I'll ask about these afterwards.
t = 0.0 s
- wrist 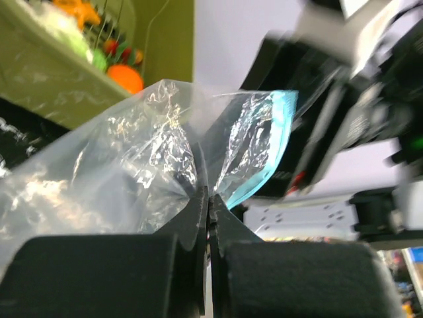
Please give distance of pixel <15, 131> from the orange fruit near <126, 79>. About 16.1 centimeters.
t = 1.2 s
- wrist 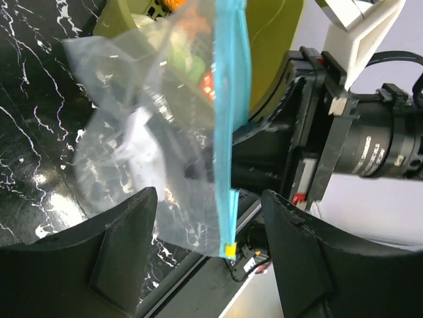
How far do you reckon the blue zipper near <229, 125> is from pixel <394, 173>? ~11.2 centimeters
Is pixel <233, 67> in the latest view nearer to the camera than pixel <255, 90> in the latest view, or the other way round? It looks like pixel <233, 67> in the latest view is nearer.
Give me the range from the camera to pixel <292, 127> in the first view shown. About 16.5 centimeters.
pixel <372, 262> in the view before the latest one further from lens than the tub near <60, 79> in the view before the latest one nope
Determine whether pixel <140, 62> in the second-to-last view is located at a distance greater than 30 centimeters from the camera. yep
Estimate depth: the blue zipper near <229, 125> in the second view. Approximately 17.5 centimeters.
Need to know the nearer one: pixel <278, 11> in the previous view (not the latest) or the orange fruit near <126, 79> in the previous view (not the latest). The orange fruit near <126, 79> in the previous view (not the latest) is nearer.
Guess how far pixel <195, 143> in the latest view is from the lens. It's about 21.1 centimeters away.
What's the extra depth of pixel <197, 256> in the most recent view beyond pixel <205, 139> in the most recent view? Approximately 31.2 centimeters.
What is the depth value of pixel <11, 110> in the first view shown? I'd estimate 32.2 centimeters.
